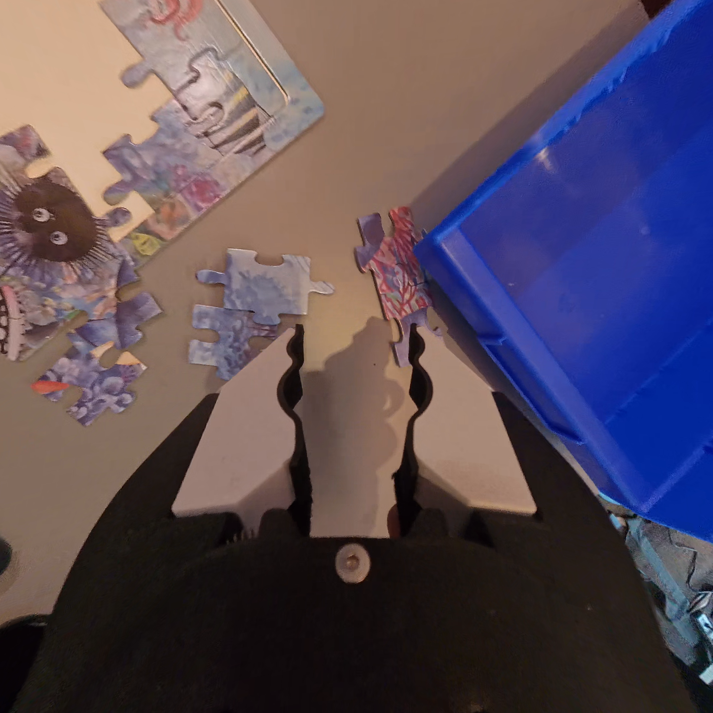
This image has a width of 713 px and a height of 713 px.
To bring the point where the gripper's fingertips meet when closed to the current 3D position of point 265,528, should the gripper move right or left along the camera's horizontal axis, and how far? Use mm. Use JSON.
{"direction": "left", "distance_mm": 18}

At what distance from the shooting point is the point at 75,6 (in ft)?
0.471

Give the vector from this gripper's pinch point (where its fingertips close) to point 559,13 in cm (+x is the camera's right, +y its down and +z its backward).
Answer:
(12.3, -19.4, -3.0)

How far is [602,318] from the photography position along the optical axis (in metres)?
0.211

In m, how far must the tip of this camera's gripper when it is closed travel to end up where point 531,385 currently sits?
0.101

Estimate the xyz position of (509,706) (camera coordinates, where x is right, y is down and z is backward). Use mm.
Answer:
(19, 43, -37)

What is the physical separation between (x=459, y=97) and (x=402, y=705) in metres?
0.250

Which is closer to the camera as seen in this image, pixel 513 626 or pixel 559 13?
pixel 513 626

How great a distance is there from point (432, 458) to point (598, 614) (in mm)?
35

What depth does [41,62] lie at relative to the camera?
14.4 centimetres

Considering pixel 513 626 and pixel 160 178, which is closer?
pixel 513 626

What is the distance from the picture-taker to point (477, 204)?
111 mm

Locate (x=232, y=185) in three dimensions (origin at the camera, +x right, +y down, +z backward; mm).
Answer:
(-68, -94, -165)

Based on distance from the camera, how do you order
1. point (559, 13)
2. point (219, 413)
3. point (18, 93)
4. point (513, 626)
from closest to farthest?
point (513, 626)
point (219, 413)
point (18, 93)
point (559, 13)

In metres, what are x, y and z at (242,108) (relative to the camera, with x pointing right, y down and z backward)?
(-0.061, -0.133, -0.161)

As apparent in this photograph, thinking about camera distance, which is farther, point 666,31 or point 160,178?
point 160,178

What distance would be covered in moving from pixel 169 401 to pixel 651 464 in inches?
11.51

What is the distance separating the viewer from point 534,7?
17.9 cm

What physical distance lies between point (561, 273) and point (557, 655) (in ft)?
0.715

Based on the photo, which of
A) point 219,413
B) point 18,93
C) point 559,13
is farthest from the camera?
point 559,13

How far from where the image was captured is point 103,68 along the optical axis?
148 millimetres

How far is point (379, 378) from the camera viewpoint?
192mm

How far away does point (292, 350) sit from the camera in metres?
0.115

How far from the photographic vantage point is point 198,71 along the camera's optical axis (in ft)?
0.510

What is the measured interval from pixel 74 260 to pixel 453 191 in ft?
0.711

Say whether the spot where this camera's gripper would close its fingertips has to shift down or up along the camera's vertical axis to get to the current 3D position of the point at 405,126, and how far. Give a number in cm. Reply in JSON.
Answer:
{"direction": "up", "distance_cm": 12.0}

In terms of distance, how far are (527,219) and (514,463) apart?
18.2 centimetres
